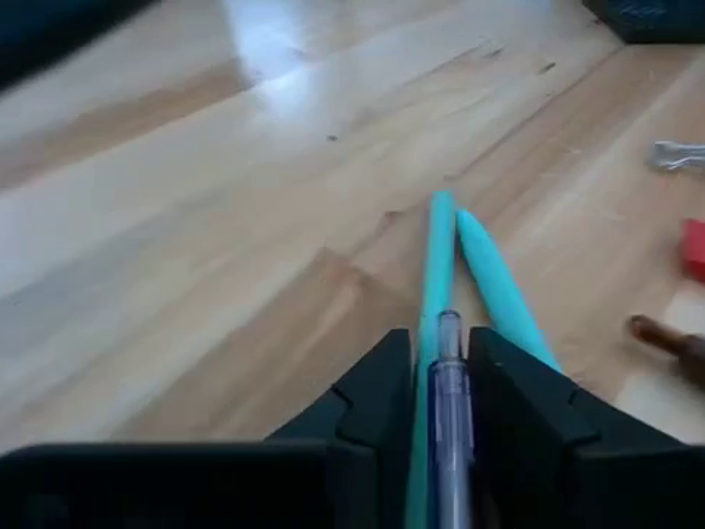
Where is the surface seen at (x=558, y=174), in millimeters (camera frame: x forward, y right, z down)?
(142, 64, -28)

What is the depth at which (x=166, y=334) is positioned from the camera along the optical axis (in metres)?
0.110

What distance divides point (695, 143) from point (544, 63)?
0.225 ft

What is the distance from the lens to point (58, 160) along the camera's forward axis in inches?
6.10

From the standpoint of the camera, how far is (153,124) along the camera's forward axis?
0.166m

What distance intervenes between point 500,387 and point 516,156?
9.4cm

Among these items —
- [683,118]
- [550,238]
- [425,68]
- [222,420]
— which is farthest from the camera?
[425,68]

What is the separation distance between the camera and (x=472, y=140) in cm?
15.5

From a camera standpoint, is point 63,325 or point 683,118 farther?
point 683,118

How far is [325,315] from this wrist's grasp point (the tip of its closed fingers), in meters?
0.029

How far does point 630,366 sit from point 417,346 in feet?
0.150

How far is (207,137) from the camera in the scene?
160 millimetres

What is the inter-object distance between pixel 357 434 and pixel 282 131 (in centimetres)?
12.2

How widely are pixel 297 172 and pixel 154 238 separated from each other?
44 millimetres

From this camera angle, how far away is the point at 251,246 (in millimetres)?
127

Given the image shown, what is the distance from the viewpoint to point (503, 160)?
147 mm

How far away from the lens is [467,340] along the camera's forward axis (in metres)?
0.104

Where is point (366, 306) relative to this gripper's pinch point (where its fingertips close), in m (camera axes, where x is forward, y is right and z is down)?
(0.004, -0.018, -0.010)

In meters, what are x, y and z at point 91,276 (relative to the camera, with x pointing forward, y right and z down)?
(0.123, -0.063, 0.003)

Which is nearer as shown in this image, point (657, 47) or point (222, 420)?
point (222, 420)

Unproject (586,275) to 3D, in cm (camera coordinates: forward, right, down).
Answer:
(11.5, 5.9, 0.3)

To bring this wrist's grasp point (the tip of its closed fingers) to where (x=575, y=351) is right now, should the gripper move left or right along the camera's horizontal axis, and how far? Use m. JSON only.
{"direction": "right", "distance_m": 0.027}

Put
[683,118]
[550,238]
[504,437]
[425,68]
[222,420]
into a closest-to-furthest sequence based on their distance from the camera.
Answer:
[504,437]
[222,420]
[550,238]
[683,118]
[425,68]

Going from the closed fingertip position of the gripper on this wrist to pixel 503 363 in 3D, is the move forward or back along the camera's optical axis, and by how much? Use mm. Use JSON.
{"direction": "back", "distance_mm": 26}

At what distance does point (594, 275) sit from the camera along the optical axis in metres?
0.115

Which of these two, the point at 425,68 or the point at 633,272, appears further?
the point at 425,68

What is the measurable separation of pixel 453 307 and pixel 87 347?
3.20 inches
